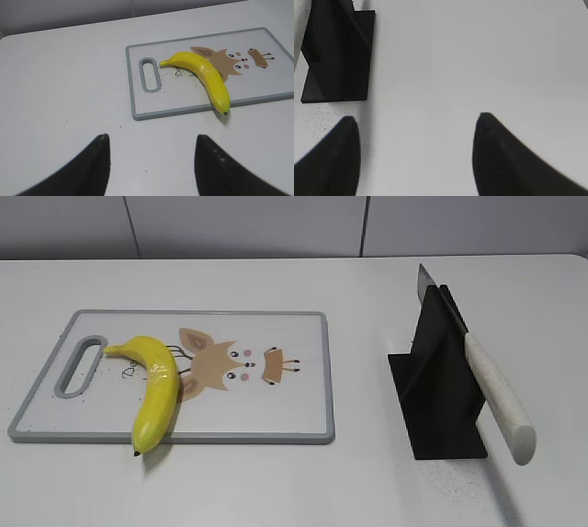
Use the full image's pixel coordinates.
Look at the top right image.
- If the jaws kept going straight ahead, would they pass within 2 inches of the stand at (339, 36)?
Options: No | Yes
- No
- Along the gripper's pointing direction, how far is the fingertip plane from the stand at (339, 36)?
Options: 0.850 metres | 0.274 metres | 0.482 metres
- 0.274 metres
